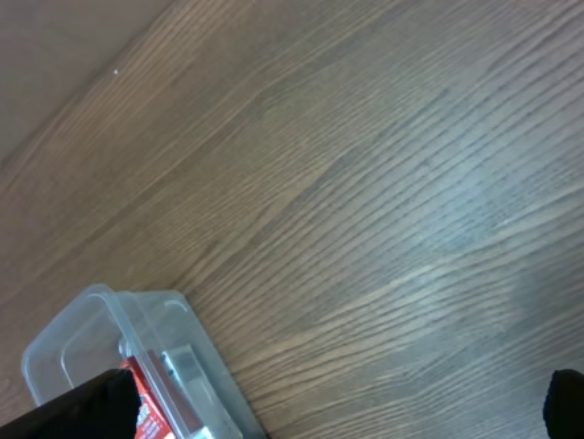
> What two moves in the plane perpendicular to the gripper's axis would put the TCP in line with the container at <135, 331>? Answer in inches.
Go 6.8 in left and 6.0 in down.
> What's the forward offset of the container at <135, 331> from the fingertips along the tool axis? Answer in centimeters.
22.4 cm from the fingertips.
